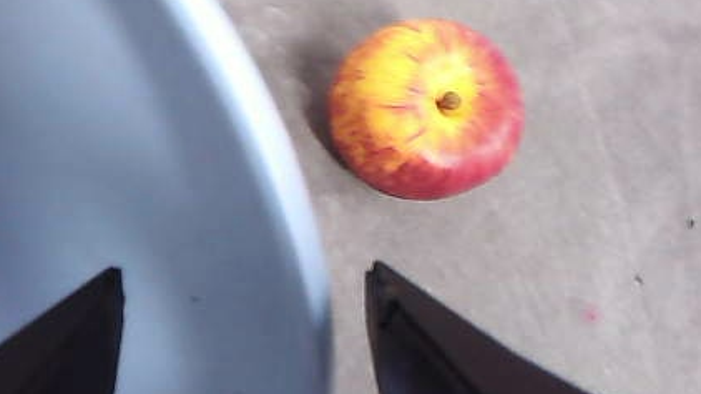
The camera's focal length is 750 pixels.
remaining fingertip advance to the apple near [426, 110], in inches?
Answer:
6.5 inches.
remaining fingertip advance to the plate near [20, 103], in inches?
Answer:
2.5 inches.
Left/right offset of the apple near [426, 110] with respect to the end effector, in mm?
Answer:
Right: 67 millimetres.
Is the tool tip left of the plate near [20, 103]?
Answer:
No.
